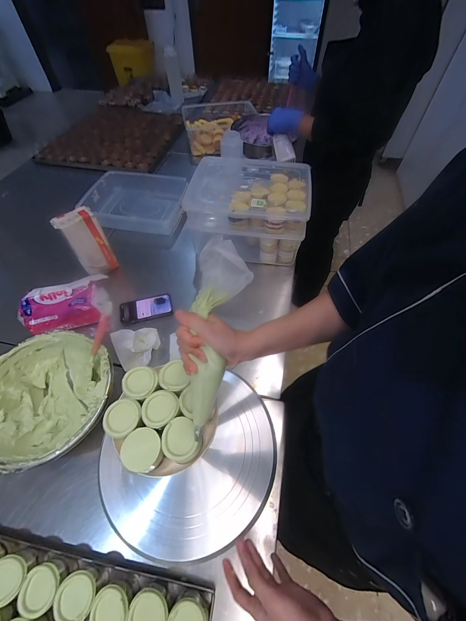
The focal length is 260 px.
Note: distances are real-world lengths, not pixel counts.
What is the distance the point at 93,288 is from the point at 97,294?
20 millimetres

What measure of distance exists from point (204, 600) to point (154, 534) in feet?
0.543

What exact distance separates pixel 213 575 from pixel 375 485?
1.404 feet

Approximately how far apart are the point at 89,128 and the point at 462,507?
1.811 metres

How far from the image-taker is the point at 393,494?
0.202 meters

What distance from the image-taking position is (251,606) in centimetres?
32.0

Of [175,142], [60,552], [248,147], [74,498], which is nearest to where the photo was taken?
[60,552]

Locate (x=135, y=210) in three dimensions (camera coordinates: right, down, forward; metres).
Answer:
(-0.387, -0.399, 1.030)

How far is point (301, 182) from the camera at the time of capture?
0.789 metres

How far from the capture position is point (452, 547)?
0.165m

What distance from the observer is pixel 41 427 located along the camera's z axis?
0.552m

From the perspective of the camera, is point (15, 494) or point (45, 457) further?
point (15, 494)

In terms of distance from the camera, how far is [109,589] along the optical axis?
15.66 inches

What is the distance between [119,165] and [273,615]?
1442 mm

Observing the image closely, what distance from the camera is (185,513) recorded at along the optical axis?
39.4 centimetres

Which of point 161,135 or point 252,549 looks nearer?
point 252,549

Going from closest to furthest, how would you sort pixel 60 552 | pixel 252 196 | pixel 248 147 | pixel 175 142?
1. pixel 60 552
2. pixel 252 196
3. pixel 248 147
4. pixel 175 142

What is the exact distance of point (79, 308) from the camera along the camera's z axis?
26.75 inches

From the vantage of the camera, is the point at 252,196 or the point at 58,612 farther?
the point at 252,196

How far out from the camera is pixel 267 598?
0.952 feet

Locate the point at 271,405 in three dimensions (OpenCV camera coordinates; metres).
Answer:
(0.089, 0.218, 0.597)

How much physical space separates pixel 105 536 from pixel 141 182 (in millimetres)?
1102

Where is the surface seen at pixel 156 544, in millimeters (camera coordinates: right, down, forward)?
(-110, 336, 374)
